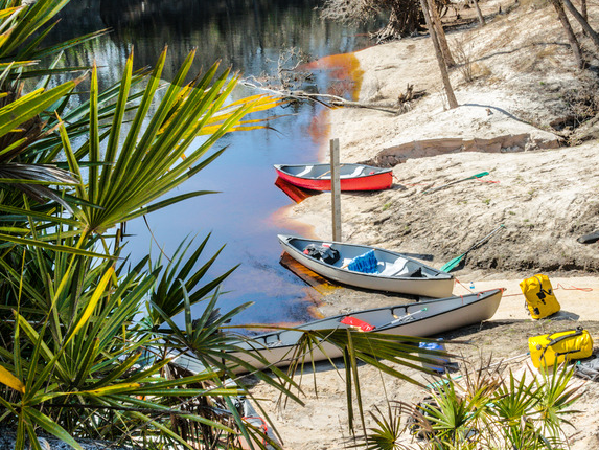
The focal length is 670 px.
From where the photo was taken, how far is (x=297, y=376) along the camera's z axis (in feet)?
36.9

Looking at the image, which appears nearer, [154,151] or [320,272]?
[154,151]

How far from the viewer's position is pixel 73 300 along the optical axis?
2796 millimetres

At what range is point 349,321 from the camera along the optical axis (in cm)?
1185

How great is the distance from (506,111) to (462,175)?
384 cm

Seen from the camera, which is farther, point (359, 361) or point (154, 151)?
point (359, 361)

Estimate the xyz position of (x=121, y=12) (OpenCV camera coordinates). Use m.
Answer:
(-14.05, -16.85, 54.22)

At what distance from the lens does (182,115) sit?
9.09ft

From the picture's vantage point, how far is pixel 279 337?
12.0 meters

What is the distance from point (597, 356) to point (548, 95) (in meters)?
13.7

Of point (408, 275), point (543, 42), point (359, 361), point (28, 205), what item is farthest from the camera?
point (543, 42)

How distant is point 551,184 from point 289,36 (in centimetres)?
3050

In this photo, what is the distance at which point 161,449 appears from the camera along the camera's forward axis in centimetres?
343

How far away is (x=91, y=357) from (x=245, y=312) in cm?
1246

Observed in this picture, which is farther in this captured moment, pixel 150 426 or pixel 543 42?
pixel 543 42

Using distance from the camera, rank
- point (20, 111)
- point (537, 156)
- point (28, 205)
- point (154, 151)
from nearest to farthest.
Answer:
point (20, 111) → point (154, 151) → point (28, 205) → point (537, 156)

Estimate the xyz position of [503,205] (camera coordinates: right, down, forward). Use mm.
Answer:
(4655, -442, 15197)

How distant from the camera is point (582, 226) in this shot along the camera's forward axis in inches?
530

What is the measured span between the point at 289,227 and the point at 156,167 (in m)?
15.9

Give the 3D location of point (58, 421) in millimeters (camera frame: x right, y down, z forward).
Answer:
(-1064, 865, 3031)

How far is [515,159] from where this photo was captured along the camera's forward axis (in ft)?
57.2

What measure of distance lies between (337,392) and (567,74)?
14.9m

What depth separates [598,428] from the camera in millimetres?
6092
